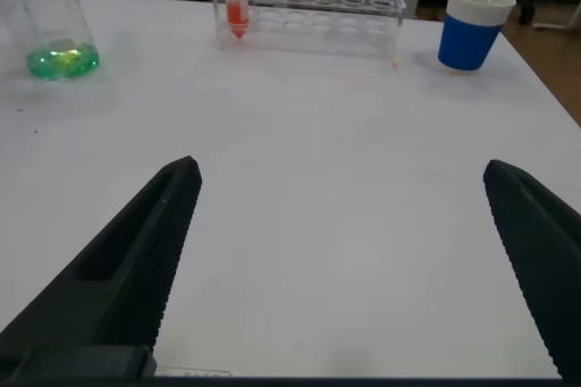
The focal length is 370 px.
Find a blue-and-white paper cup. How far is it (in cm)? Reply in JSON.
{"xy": [480, 6], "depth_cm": 41.4}
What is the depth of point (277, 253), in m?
0.268
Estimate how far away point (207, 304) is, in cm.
23.7
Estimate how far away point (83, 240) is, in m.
0.264
